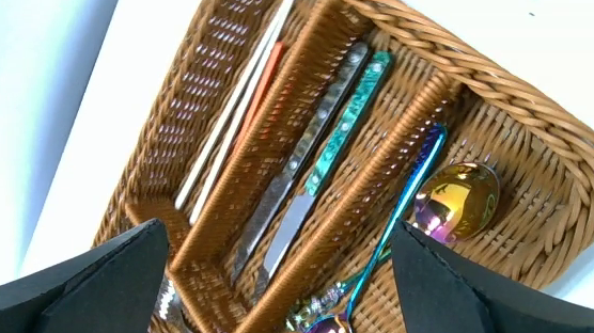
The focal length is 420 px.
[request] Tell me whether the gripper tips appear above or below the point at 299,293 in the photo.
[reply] above
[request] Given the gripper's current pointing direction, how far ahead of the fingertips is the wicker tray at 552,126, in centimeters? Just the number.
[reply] 6
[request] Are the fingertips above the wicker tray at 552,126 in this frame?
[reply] no
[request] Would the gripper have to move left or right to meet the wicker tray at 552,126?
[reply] right
